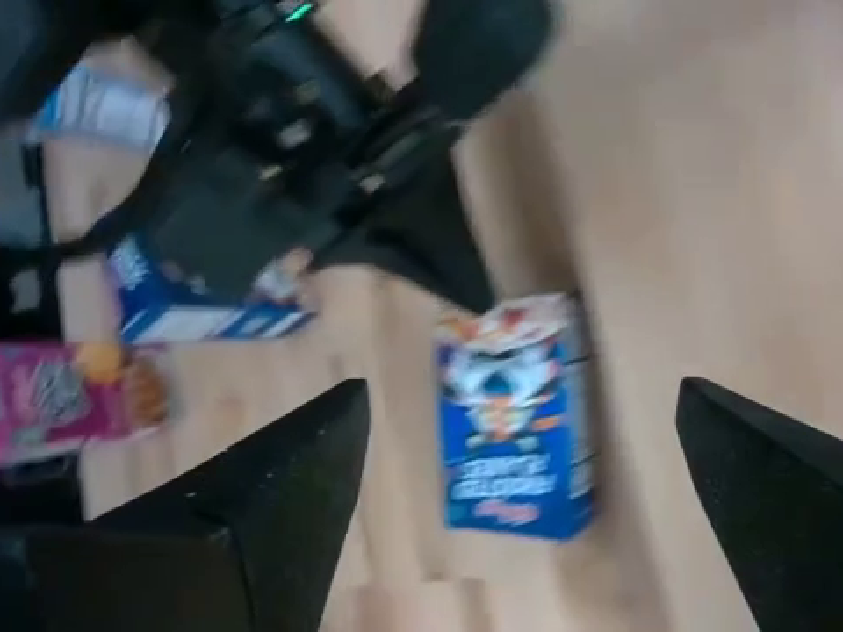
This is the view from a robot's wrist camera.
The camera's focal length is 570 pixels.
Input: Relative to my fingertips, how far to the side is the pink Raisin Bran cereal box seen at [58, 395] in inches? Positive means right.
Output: -12.4
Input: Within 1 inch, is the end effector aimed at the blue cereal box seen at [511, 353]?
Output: no
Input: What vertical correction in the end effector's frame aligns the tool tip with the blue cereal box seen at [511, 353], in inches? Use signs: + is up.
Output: -2.5
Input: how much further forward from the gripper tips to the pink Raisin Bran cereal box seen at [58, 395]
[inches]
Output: 10.3
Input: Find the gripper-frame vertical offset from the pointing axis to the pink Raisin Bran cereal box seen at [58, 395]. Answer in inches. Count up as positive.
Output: -5.6
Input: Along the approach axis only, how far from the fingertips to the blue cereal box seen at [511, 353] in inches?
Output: 6.6
